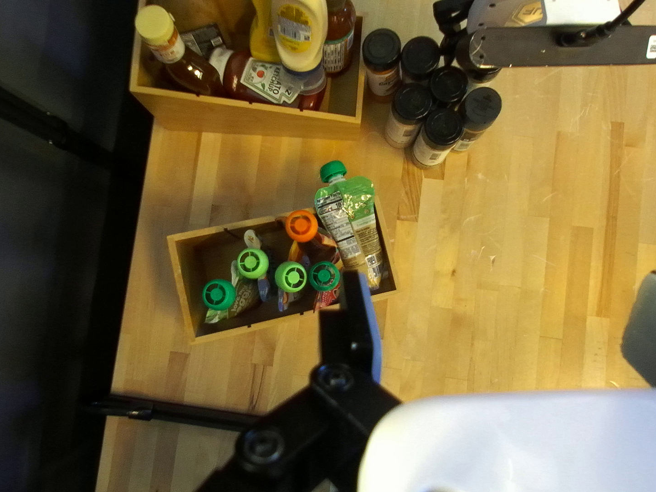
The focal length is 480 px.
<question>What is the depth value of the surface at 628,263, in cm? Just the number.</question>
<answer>64.0</answer>
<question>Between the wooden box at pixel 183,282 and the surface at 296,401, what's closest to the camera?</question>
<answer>surface at 296,401</answer>
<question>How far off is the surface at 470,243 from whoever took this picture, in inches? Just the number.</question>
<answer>25.4</answer>
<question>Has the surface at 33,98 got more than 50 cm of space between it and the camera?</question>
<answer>yes</answer>
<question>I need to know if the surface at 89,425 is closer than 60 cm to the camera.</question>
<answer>no</answer>
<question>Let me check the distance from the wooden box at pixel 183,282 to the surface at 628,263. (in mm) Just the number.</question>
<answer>565</answer>
